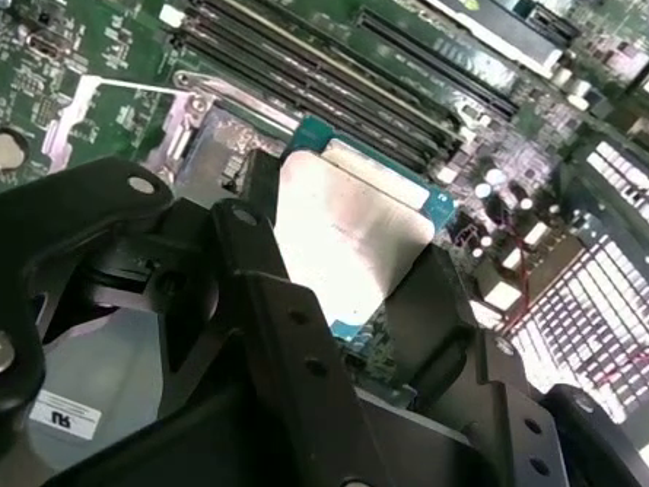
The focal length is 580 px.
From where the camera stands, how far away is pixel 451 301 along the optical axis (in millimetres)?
137

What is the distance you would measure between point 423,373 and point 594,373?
0.495 feet

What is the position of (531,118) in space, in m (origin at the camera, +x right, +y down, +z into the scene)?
(0.104, -0.063, 0.296)

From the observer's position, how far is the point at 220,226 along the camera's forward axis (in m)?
0.107

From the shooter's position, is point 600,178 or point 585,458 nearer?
point 585,458

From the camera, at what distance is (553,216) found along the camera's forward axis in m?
0.319

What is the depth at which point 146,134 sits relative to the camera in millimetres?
297

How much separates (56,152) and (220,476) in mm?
216

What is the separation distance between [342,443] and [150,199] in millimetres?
59

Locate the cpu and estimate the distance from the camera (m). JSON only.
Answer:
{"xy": [352, 225], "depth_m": 0.154}

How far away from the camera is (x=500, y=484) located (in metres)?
0.081

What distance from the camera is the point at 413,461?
0.084 meters

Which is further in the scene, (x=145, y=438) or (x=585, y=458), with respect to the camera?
(x=585, y=458)

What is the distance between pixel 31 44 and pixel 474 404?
0.264 m

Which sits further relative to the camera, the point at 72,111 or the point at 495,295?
the point at 495,295

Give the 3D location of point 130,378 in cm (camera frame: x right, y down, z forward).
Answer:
(-9.6, 6.7, 28.1)

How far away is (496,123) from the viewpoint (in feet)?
0.971

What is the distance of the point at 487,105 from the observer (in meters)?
0.289
